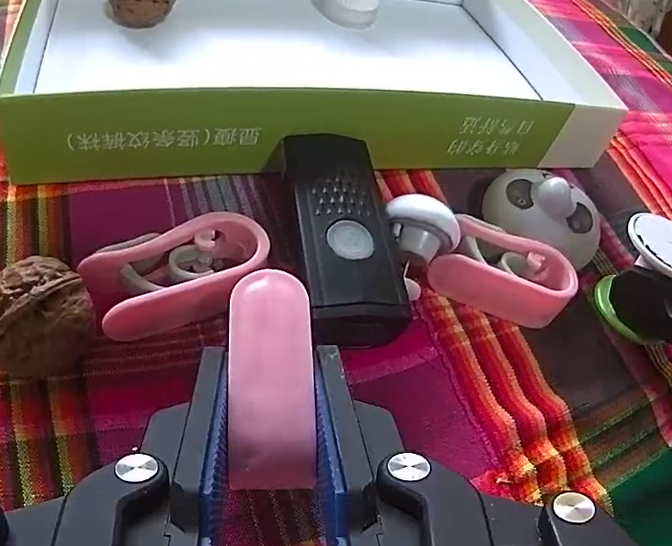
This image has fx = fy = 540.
So is the point at (x=93, y=56) further from the camera than 9 centimetres, would you say?
Answer: yes
Which is more close to camera, the point at (x=497, y=80) or the point at (x=112, y=15)? Tell me briefly.
Answer: The closer one is the point at (x=112, y=15).
Give me the depth of the point at (x=252, y=391). Use centimetres. No need to be exact. Tell me briefly.
Answer: Its depth is about 11 centimetres.
Which is at a greater distance from the camera, the point at (x=158, y=495) or the point at (x=535, y=232)? Tell me briefly.
Answer: I'd go with the point at (x=535, y=232).
Camera distance of the point at (x=353, y=186), in centimetres? No need to be exact. Tell me briefly.
Answer: It's roughly 16 centimetres from the lens.
Please give distance of the point at (x=535, y=232) from the point at (x=252, y=391). Use centimetres. No need to be exact. Tell me briefly.
Answer: The distance is about 11 centimetres.
